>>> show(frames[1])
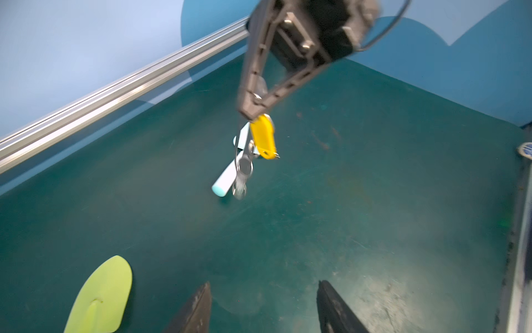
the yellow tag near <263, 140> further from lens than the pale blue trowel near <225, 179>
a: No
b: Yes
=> a
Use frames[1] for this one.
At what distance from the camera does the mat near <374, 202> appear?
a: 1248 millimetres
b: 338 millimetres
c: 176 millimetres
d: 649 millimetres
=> b
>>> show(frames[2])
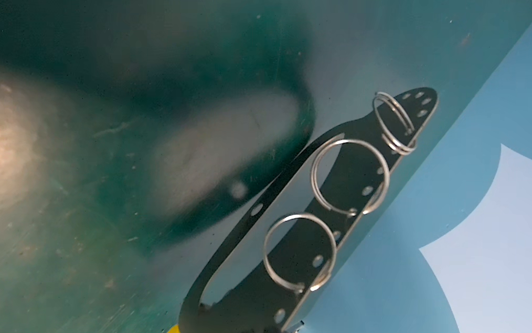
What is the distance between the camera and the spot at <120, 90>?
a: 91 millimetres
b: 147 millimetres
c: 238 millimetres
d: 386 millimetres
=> a
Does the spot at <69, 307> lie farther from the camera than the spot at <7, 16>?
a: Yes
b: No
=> a
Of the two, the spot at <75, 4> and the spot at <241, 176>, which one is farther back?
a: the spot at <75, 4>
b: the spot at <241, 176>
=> b
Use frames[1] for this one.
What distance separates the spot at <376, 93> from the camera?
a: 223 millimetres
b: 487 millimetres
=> b
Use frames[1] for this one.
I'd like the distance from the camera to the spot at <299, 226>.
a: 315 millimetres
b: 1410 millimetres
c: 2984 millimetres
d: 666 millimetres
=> a
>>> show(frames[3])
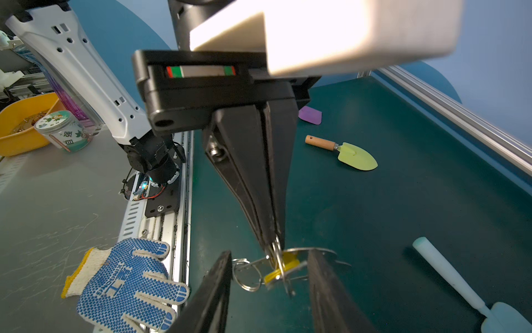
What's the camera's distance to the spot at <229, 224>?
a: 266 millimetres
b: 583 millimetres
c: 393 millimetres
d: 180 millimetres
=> c
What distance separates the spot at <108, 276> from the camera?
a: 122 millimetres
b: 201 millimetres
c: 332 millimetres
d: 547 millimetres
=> c
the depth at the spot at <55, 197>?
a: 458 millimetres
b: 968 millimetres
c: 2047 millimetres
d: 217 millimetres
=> a
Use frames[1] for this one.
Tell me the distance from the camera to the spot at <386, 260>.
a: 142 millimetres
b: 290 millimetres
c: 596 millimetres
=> b
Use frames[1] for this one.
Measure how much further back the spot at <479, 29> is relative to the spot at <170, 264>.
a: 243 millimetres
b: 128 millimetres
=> b
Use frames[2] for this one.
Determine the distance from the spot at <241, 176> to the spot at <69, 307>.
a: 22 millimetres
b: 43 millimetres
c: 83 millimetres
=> c
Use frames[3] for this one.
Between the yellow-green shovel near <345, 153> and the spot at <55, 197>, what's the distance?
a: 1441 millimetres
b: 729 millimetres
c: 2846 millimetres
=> b
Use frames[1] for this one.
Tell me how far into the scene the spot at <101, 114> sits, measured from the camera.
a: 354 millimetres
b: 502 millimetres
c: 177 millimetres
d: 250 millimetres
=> a
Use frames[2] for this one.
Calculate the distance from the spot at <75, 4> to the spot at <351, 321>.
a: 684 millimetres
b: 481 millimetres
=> a
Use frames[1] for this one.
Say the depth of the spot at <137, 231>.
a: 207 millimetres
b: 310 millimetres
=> b
